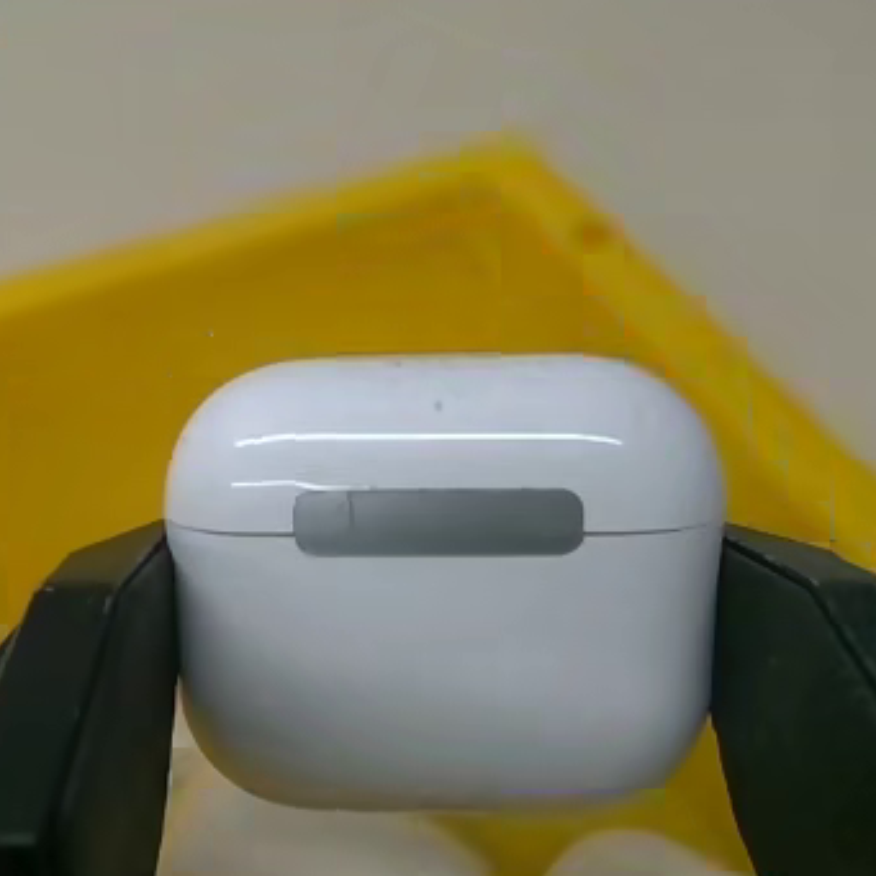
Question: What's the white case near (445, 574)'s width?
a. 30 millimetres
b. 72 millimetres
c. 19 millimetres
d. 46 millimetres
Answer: d

